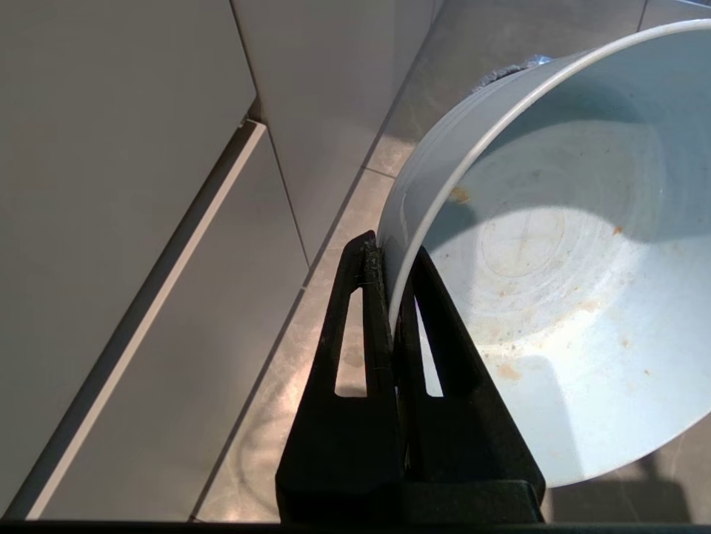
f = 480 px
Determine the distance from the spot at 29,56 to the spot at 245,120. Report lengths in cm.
Estimated: 19.6 cm.

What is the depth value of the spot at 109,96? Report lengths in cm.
I'd say 21.9 cm.

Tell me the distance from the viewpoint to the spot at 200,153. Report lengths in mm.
It's 304 mm away.

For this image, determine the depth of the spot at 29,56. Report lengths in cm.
Approximately 17.6 cm.

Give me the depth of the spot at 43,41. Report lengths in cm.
Maybe 17.9 cm.

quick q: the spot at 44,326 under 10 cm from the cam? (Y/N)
N

